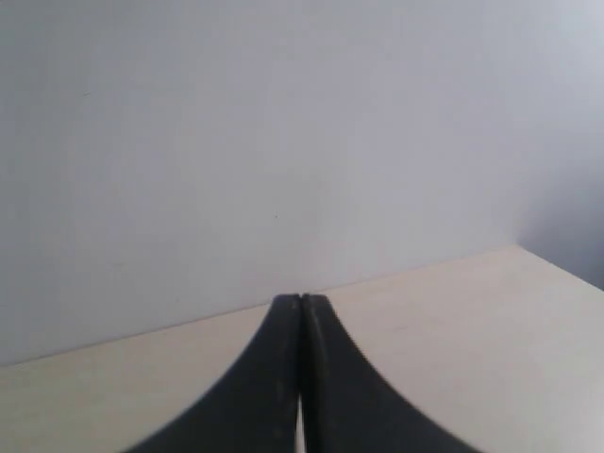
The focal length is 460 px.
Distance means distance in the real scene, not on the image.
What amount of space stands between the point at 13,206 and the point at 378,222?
0.55 metres

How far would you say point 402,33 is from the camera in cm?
67.7

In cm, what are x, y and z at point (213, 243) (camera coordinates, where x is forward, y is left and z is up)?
(68.2, 12.7, -5.5)

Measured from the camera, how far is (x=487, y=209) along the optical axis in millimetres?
954

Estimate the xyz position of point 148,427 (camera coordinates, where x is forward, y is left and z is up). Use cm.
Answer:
(54.5, 17.6, -25.9)

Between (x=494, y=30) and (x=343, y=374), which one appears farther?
(x=494, y=30)

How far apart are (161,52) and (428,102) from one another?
43.0 cm

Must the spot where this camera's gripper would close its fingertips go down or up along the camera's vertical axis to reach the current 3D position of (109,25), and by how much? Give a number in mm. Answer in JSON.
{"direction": "up", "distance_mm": 223}

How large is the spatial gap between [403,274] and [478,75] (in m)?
0.39

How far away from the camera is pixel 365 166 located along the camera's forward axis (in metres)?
0.75

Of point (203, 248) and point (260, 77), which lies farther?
point (203, 248)

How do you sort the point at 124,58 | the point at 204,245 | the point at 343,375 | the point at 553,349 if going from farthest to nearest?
1. the point at 553,349
2. the point at 204,245
3. the point at 124,58
4. the point at 343,375

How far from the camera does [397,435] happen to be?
0.204ft

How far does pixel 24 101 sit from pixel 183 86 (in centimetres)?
16.9

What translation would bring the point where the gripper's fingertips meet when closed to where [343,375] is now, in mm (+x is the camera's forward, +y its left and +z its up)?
(-40, -6, 3)

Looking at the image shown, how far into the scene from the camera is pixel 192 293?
2.304ft

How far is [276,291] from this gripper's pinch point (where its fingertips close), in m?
0.67

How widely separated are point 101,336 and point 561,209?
99.3cm

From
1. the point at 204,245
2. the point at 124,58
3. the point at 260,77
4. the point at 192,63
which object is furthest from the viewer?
the point at 204,245

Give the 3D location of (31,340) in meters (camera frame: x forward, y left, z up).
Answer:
(0.615, 0.352, -0.176)

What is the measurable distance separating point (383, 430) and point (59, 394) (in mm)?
633

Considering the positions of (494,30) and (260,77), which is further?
(494,30)

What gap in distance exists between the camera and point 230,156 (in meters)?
0.64

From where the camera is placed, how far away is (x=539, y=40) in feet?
2.67

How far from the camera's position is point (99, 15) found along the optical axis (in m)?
0.49

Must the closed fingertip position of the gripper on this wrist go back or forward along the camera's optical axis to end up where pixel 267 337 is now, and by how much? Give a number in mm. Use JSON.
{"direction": "back", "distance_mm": 27}

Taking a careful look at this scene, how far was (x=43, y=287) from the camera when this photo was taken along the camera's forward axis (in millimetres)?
592
